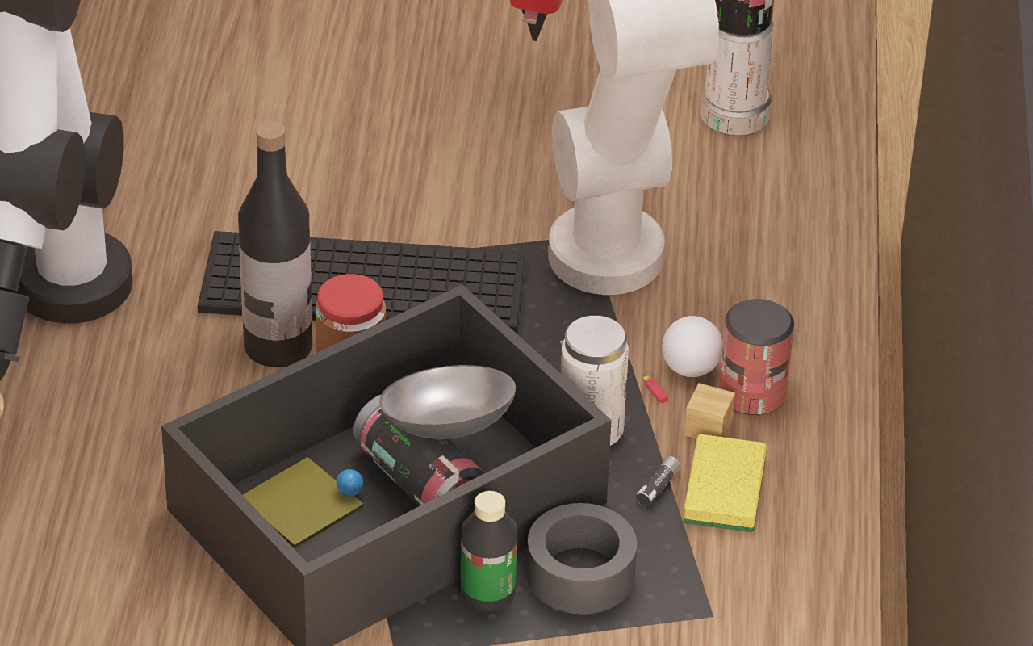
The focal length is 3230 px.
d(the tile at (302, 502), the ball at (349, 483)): 0.06 meters
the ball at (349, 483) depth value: 3.36 meters
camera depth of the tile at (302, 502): 3.37 meters
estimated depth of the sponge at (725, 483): 3.39 meters
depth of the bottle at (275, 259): 3.44 meters
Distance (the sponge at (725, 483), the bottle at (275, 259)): 0.53 meters
